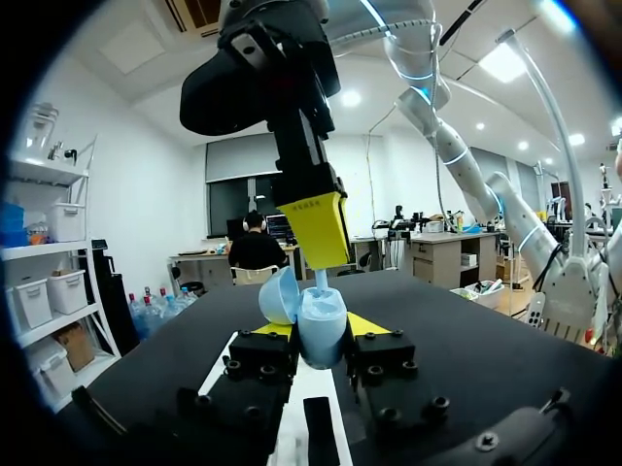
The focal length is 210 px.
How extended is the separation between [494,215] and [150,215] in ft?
9.582

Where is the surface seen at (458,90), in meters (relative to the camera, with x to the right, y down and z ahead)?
(1.574, -1.677, 1.479)

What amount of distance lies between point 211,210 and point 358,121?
8.778 ft

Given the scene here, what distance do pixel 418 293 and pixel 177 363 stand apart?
52.0cm

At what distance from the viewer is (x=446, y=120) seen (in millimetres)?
2261

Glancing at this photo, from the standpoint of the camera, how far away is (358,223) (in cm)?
299.5

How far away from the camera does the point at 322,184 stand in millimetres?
80

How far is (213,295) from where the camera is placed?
56.7cm

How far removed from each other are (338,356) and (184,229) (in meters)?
3.233

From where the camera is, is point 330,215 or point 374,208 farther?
point 374,208

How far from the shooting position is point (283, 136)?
0.081 metres

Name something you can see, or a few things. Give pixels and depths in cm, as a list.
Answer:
- open light-blue earbud case (322,335): 9.2 cm

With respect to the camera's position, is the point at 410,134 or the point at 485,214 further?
the point at 410,134

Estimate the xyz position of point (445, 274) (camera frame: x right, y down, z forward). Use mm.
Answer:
(1157, 345, 1622)

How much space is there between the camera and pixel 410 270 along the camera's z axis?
2.040 metres

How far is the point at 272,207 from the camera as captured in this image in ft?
10.060

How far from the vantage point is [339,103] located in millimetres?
2120

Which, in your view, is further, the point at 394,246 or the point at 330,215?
the point at 394,246
